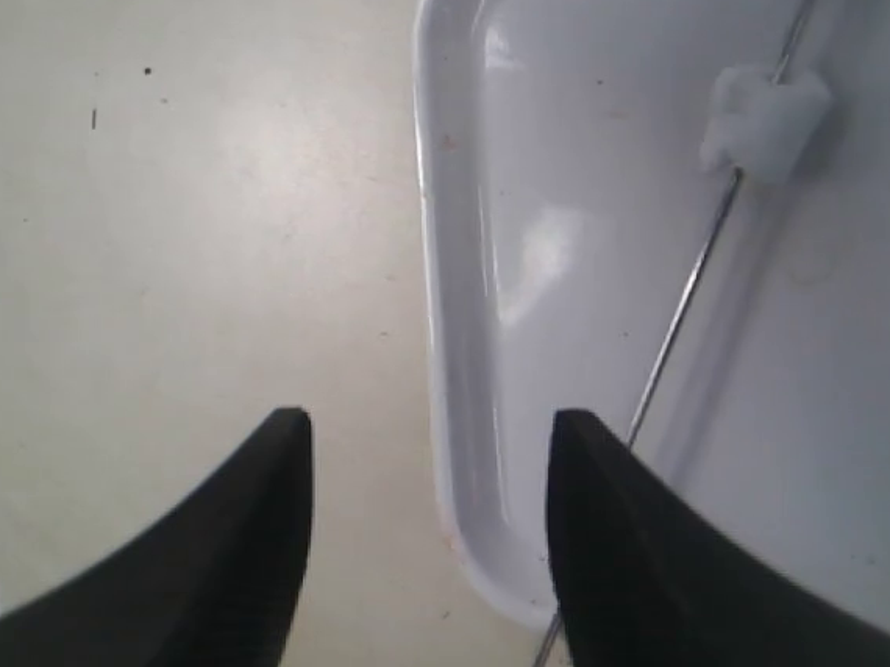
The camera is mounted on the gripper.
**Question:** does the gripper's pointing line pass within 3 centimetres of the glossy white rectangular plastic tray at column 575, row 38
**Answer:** No.

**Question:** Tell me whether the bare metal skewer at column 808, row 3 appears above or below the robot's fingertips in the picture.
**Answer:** Above.

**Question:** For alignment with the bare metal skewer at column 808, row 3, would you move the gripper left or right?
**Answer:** Right.

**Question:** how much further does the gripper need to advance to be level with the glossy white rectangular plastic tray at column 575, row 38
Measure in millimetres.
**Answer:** Roughly 112 millimetres.

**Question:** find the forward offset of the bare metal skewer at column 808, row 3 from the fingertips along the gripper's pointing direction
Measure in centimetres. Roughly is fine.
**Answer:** Roughly 8 centimetres.

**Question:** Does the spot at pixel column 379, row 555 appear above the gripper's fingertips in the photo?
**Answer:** No.

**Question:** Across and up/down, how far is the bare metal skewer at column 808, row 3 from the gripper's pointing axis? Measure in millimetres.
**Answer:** 85 millimetres right, then 65 millimetres up.

